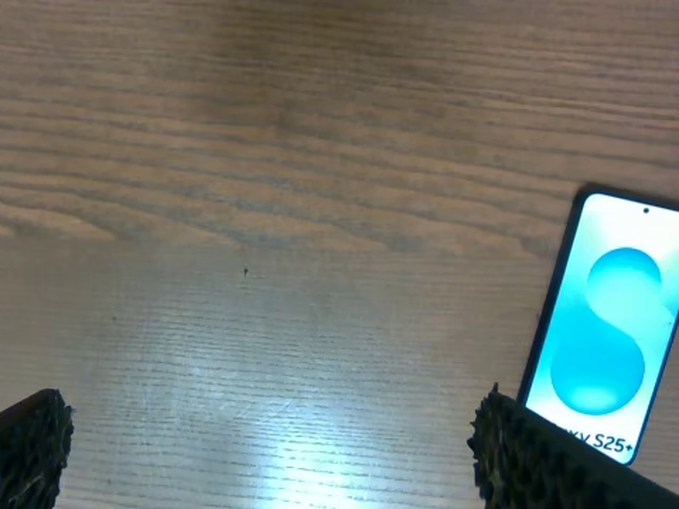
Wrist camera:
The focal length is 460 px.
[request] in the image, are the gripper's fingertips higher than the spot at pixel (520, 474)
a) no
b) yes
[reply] b
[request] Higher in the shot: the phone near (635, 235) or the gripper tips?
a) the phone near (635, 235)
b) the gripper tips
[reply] a
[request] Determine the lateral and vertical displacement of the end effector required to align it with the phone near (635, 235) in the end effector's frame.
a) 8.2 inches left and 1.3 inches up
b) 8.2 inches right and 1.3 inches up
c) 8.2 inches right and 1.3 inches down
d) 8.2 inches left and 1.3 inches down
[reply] c
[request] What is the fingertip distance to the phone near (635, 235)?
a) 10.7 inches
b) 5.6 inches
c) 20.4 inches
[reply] a
